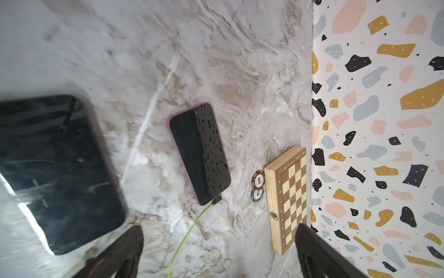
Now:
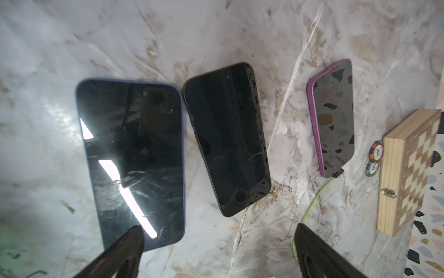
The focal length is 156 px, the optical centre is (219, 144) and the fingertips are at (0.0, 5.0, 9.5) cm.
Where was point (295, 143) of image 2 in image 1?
[160, 173]
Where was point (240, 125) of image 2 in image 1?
[69, 156]
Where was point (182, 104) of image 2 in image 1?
out of view
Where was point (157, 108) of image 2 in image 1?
out of view
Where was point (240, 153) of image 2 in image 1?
[70, 185]
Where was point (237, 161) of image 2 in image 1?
[65, 193]
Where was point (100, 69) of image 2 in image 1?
out of view
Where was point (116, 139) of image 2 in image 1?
out of view
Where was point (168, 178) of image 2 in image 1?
out of view
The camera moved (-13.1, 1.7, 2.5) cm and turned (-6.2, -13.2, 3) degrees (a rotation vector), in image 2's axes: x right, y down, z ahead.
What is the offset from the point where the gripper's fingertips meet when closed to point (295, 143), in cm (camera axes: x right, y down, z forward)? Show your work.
In image 1: (160, 173)
Lens distortion: small
With the camera's turn undone = (160, 173) rotated by (6.2, 13.2, -3) degrees = (200, 157)
Parallax in x = 200 - 295 = -95 px
Pixels from centre = 200 - 219 = -19 px
Depth = (focal length * move right - pixels from centre * move ahead) / parallax = (156 * (-13.1) - (-19) * 2.5) / (-95) = (-2043.6 - (-47.5)) / (-95) = -1996.1 / (-95) = 21.0 cm
Right of the camera = (x - centre x) * depth / focal length = (295 - 219) * 21.0 / 156 = 10.2 cm
Down from the camera = (y - centre y) * depth / focal length = (143 - 144) * 21.0 / 156 = -0.1 cm
From the fingertips = (right, down, depth) - fingertips = (10.2, -0.1, 21.0) - (0.0, 5.0, 9.5) = (10.2, -5.1, 11.5) cm
Would closing now pinch that exact spot? no
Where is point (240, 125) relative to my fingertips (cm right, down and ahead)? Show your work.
In image 1: (69, 156)
Lens distortion: small
With the camera's turn undone = (69, 156) rotated by (6.2, 13.2, -3) degrees = (127, 144)
Parallax in x = 127 - 240 = -113 px
Pixels from centre = 127 - 219 = -92 px
Depth = (focal length * move right - pixels from centre * move ahead) / parallax = (156 * (-13.1) - (-92) * 2.5) / (-113) = (-2043.6 - (-230)) / (-113) = -1813.6 / (-113) = 16.0 cm
Right of the camera ~ 2.1 cm
Down from the camera ~ -1.8 cm
From the fingertips = (right, down, depth) - fingertips = (2.1, -1.8, 16.0) - (0.0, 5.0, 9.5) = (2.1, -6.8, 6.5) cm
Would closing now pinch that exact spot? no
